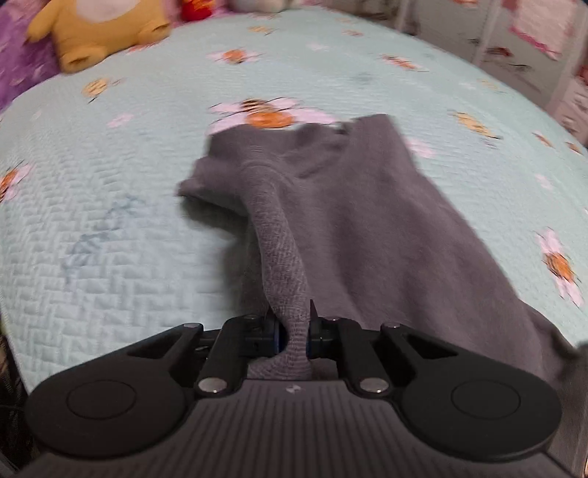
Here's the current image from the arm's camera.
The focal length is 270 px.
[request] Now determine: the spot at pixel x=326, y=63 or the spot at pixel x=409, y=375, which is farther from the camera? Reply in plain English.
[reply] The spot at pixel x=326, y=63 is further.
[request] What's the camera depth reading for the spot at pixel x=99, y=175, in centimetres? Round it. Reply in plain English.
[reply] The spot at pixel x=99, y=175 sits about 29 cm away.
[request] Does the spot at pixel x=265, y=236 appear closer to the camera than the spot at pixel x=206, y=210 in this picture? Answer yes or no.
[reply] yes
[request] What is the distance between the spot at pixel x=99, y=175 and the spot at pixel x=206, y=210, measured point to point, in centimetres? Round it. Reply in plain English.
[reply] Around 18 cm, point to point.
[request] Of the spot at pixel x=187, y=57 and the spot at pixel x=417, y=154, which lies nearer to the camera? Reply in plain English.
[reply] That would be the spot at pixel x=417, y=154.
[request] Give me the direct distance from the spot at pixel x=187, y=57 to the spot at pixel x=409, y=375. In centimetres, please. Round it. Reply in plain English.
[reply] Close to 76 cm.
